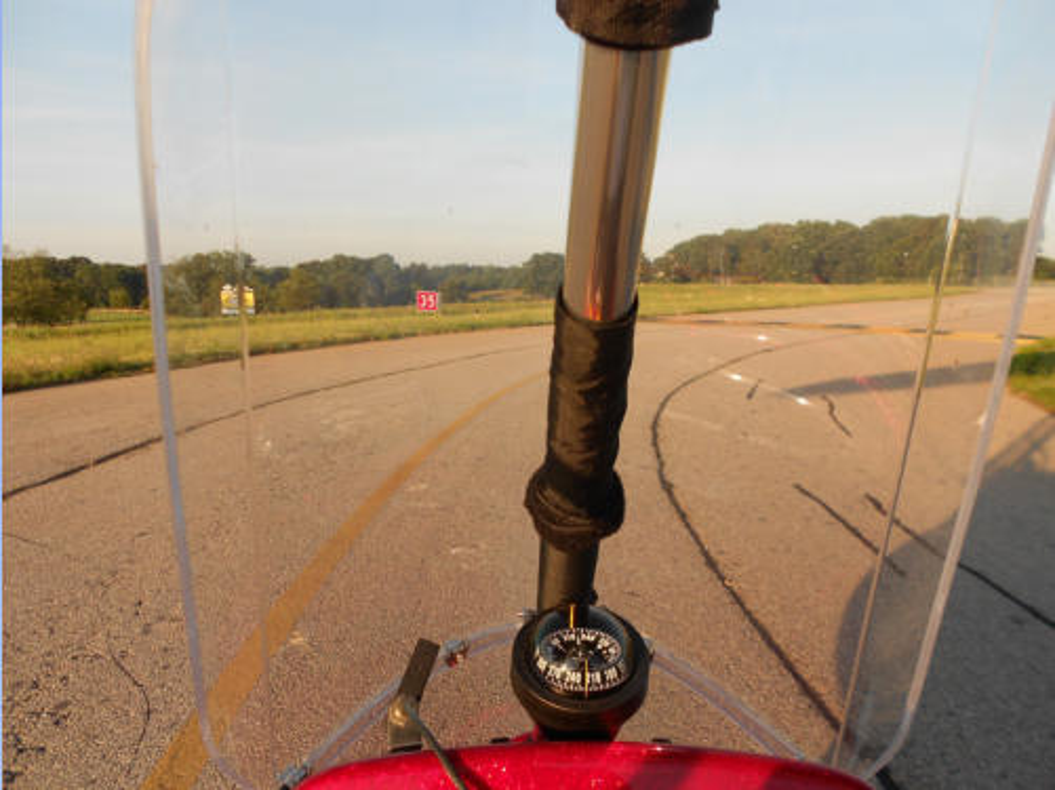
From the camera, how far is the black compass housing, in cm?
The camera is 43.7 cm from the black compass housing.
Could you tell me the width of the black compass housing, in cm?
It's about 8.0 cm across.
Find the true width of the compass dial. In cm, please.
Roughly 5.5 cm.
Tell me the distance from the viewpoint to the compass dial. In cm, please.
Somewhere near 45.4 cm.
how far away is the black tape wrapping on mast seen at (x=584, y=430) from the camera in this shot
In cm, please.
Estimated at 39.7 cm.
